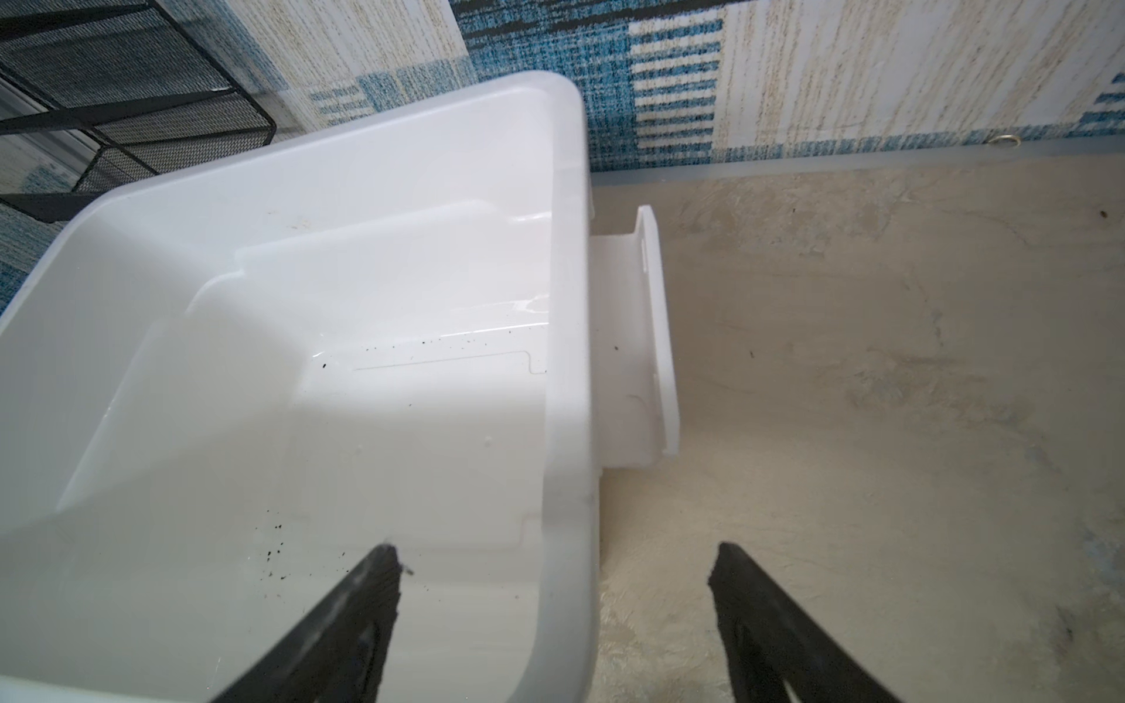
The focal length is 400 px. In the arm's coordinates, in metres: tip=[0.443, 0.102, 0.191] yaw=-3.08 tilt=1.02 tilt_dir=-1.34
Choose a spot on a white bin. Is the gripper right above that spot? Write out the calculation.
White bin: at (299, 335)
Spot straight below the gripper: (555, 573)
Error right in the image ≈ -0.280 m
Error up in the image ≈ 0.191 m
Image right, in the arm's axes = (cos(yaw), sin(yaw)) = (cos(-3.08), sin(-3.08)) = (-0.998, -0.062)
Image up, in the arm's axes = (-sin(yaw), cos(yaw)) = (0.062, -0.998)
Move = error right × image right + error up × image up = -0.280 × (-0.998, -0.062) + 0.191 × (0.062, -0.998) = (0.291, -0.173) m
New position = tip + move = (0.443, 0.102) + (0.291, -0.173) = (0.734, -0.071) m
Distance to move = √(0.291² + (-0.173)²) = 0.339 m
Lined up (within 0.02 m)? 0.339 ≥ 0.02, so no
